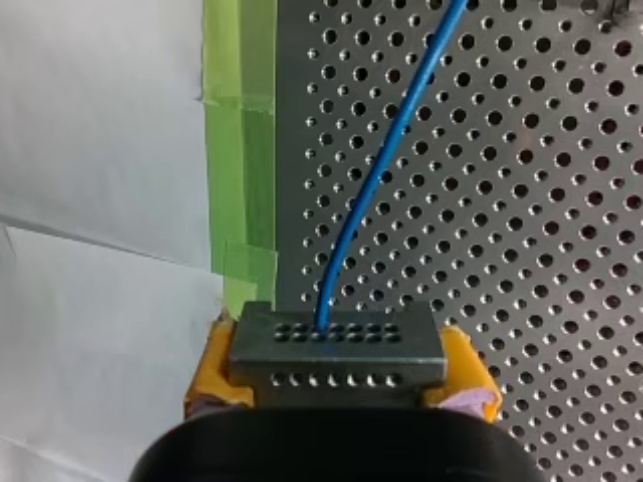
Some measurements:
more distant of the surface at (539,380) / the surface at (59,95) = the surface at (59,95)
more distant of the surface at (581,296) / the surface at (91,298) = the surface at (91,298)
more distant of the surface at (57,384) / the surface at (171,231) = the surface at (57,384)
the surface at (15,456) camera distance = 0.611 m
range the surface at (91,298) to the surface at (57,384) = 0.109 m
